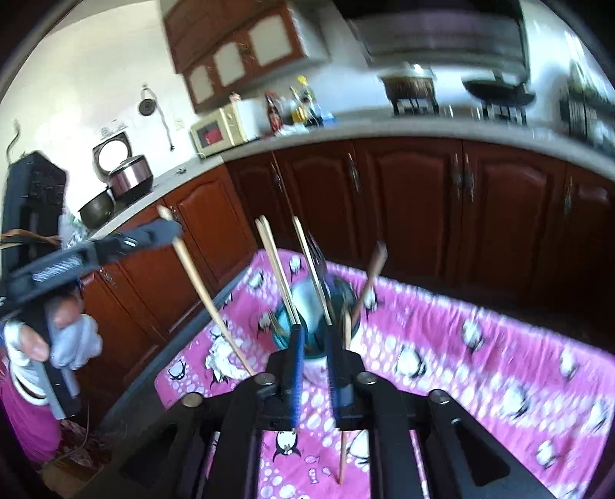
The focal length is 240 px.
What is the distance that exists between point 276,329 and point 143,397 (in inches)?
49.64

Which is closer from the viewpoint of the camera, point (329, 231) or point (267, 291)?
point (267, 291)

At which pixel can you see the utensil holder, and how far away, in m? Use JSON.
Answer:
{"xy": [308, 319], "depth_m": 0.349}

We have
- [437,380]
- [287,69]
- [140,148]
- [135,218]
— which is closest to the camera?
[437,380]

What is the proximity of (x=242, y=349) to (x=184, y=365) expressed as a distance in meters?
0.143

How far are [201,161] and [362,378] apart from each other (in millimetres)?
1664

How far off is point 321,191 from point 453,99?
88.1 centimetres

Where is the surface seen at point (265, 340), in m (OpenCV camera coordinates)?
(-0.086, 0.131, 0.443)

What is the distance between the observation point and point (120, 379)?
90.0 centimetres

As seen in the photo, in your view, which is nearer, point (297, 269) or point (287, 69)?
point (297, 269)

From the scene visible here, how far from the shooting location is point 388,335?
37.2cm

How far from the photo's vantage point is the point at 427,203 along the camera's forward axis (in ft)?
2.554

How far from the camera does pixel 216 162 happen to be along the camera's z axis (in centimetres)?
115.9

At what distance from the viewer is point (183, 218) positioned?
1094 millimetres

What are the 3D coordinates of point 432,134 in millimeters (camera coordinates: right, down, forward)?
(393, -443, 591)

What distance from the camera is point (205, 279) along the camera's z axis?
1287 millimetres

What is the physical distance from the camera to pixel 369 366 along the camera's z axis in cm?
34.9

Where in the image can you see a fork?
(317, 250)

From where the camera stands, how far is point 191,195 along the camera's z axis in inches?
43.12
